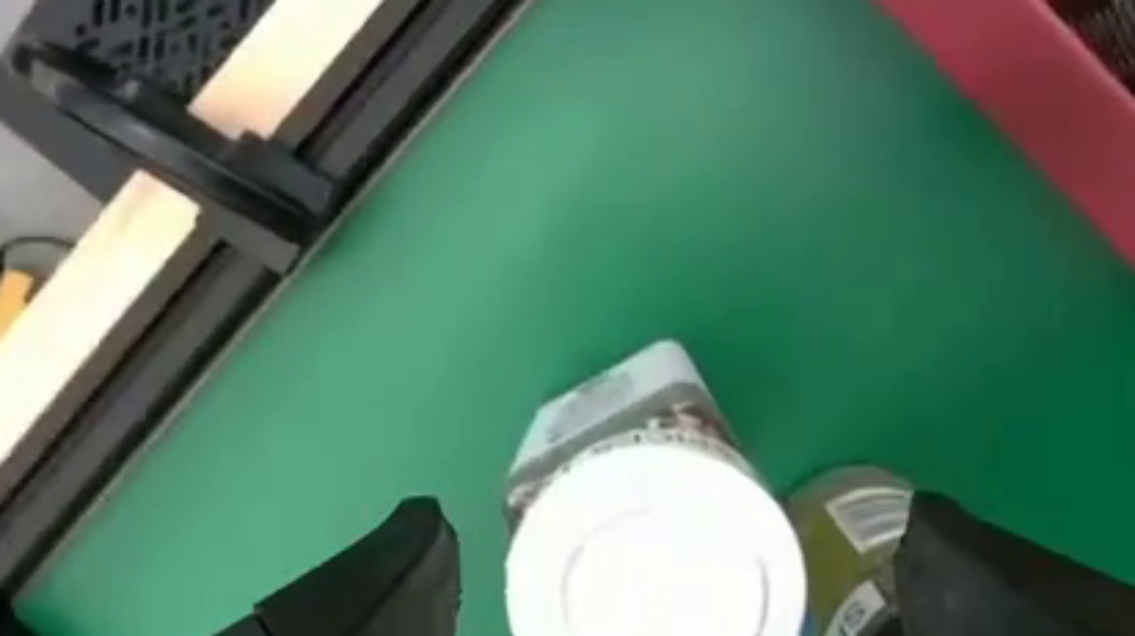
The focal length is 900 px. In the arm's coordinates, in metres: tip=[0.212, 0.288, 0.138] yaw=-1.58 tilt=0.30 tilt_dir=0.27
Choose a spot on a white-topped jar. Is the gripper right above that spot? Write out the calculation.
White-topped jar: pixel (651, 571)
Going straight down, the gripper lands at: (674, 501)
Offset right in the image ≈ -0.003 m
Offset up in the image ≈ -0.011 m
Image right, in the arm's axes = (cos(yaw), sin(yaw)) = (cos(-1.58), sin(-1.58)) = (-0.009, -1.000)
Image up, in the arm's axes = (-sin(yaw), cos(yaw)) = (1.000, -0.009)
Move = offset right * image right + offset up * image up = -0.003 * (-0.009, -1.000) + (-0.011) * (1.000, -0.009) = (-0.011, 0.003) m
Target = tip + move = (0.212, 0.288) + (-0.011, 0.003) = (0.201, 0.291) m
Length of the move = sqrt((-0.011)^2 + 0.003^2) = 0.011 m
Lined up (within 0.02 m)? 0.011 < 0.02, so yes
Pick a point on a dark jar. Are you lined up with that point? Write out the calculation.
Dark jar: pixel (847, 546)
Going straight down, the gripper lands at: (674, 501)
Offset right in the image ≈ 0.037 m
Offset up in the image ≈ -0.020 m
Image right, in the arm's axes = (cos(yaw), sin(yaw)) = (cos(-1.58), sin(-1.58)) = (-0.009, -1.000)
Image up, in the arm's axes = (-sin(yaw), cos(yaw)) = (1.000, -0.009)
Move = offset right * image right + offset up * image up = 0.037 * (-0.009, -1.000) + (-0.020) * (1.000, -0.009) = (-0.020, -0.037) m
Target = tip + move = (0.212, 0.288) + (-0.020, -0.037) = (0.192, 0.251) m
Length of the move = sqrt((-0.020)^2 + (-0.037)^2) = 0.042 m
Lined up (within 0.02 m)? 0.042 >= 0.02, so no
